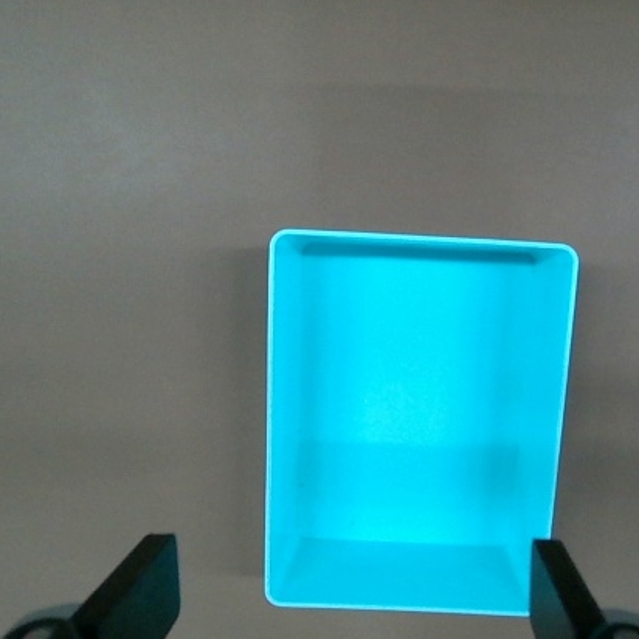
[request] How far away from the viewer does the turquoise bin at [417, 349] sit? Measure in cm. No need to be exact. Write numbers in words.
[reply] fifty-four centimetres
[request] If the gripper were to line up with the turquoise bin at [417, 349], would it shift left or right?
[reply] right
